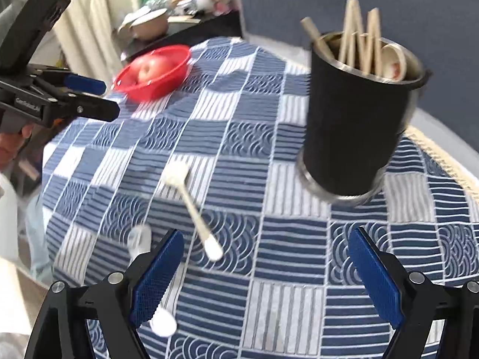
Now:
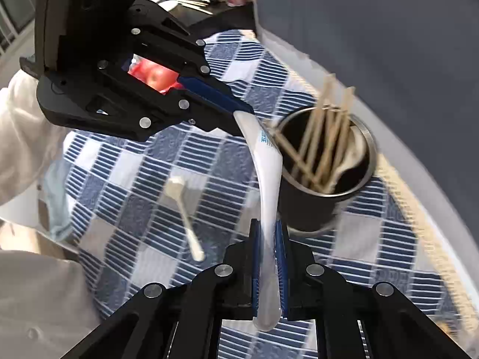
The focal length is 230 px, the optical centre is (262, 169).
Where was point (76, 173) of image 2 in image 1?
[55, 182]
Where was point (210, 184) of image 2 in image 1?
[220, 165]
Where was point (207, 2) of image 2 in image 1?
[193, 14]
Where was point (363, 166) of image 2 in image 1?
[411, 76]
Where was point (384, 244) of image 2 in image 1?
[435, 199]
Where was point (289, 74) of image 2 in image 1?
[287, 63]
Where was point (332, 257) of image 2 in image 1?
[390, 222]
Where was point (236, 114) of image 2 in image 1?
moved
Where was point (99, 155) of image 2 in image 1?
[82, 159]
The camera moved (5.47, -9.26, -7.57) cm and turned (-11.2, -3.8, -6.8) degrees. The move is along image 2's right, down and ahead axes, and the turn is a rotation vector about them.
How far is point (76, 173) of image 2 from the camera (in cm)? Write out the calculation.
Match in image 1: (55, 182)
Lens distortion: too large to triangulate
Estimated depth ≈ 40.4 cm
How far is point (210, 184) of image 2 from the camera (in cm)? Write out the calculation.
Match in image 1: (220, 165)
Lens distortion: small
Without the rotation = (220, 165) rotated by (11.2, 3.8, 6.8) degrees = (238, 115)
Shift in y = 115 - 184 = -69 px
Pixels from centre = 115 - 169 = -54 px
Depth = (focal length · move down - pixels from centre · move ahead) / shift = (230 · (-9.26) - (-54) · (-7.57)) / (-69) = (-2129.8 - 408.78) / (-69) = -2538.58 / (-69) = 36.8 cm
